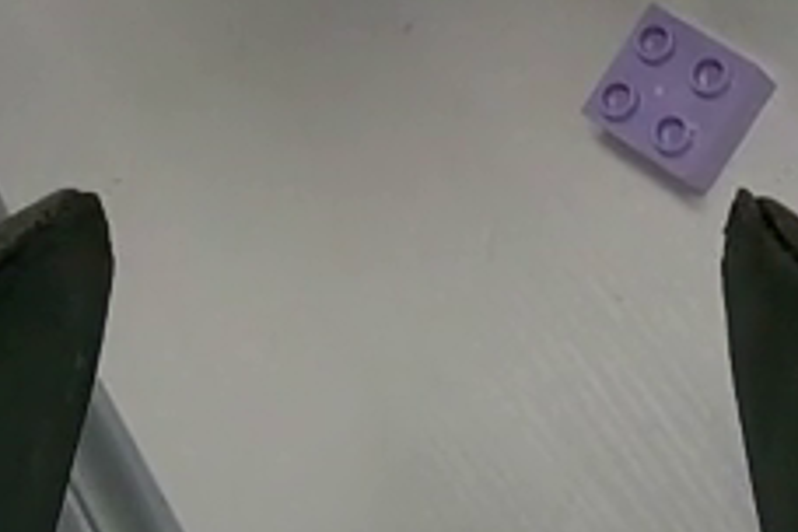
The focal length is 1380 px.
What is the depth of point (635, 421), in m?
0.33
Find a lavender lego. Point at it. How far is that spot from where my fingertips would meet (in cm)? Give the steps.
Where the fingertips would meet: at (415, 226), depth ≈ 14.9 cm
Lavender lego: at (677, 96), depth ≈ 32.0 cm
Ahead = object depth - fingertip depth = 32.0 - 14.9 = 17.1 cm
Right of the fingertips ≈ 5.4 cm
Down from the fingertips ≈ -1.1 cm
Distance = sqrt(ahead^2 + right^2 + down^2) = sqrt(17.1^2 + 5.4^2 + (-1.1)^2) = 18.0 cm
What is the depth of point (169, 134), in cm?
40.2
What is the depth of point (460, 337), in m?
0.35
